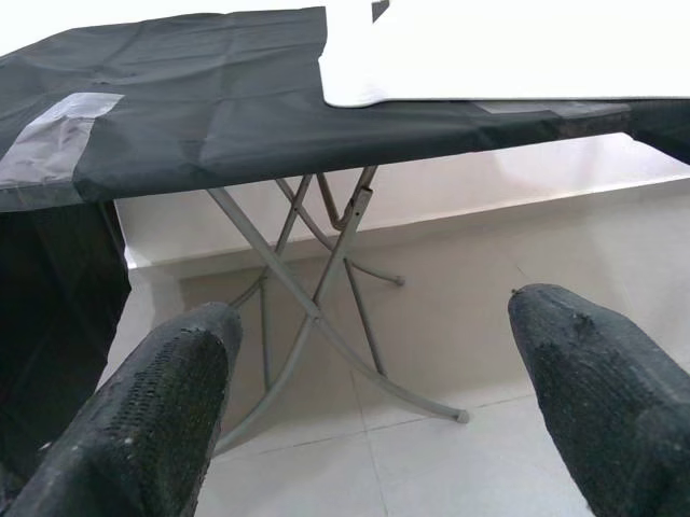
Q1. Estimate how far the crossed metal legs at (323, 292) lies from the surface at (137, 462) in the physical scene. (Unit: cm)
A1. 71

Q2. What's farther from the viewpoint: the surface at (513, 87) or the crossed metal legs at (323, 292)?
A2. crossed metal legs at (323, 292)

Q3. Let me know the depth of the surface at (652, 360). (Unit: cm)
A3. 7

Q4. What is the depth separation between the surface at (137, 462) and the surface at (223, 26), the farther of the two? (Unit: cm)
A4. 75

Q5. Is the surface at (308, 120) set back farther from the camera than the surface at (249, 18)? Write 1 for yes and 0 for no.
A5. 0

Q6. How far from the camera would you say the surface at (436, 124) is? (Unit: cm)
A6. 37

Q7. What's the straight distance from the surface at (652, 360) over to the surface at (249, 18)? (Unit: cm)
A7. 94

